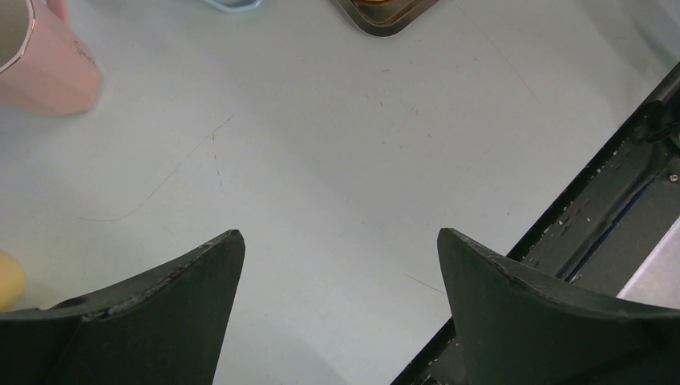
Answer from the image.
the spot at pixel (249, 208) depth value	34 centimeters
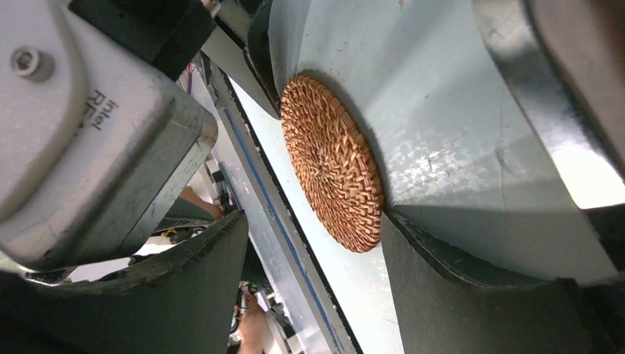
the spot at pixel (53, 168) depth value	5 centimeters
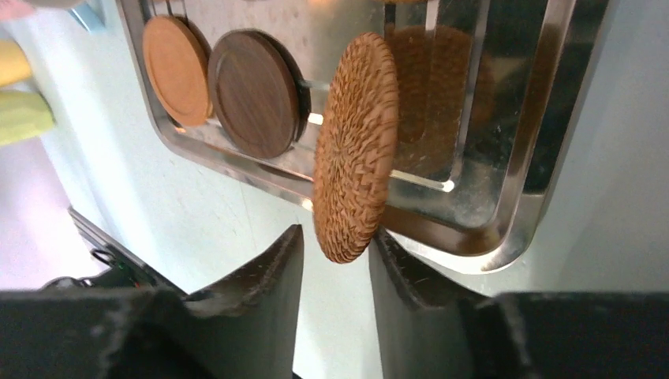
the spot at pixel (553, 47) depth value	13 centimeters
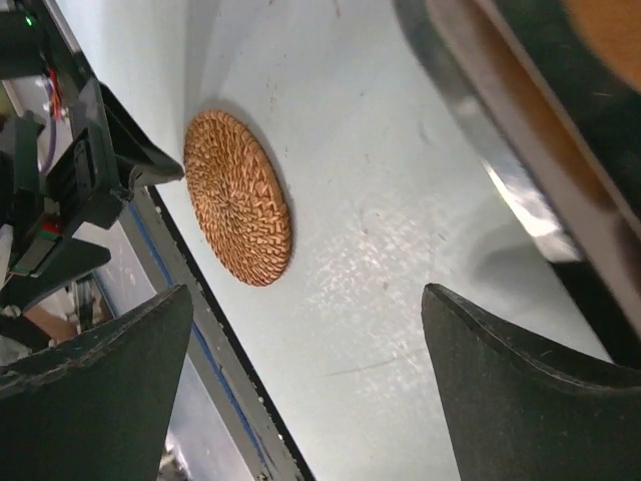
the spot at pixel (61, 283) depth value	27 centimeters
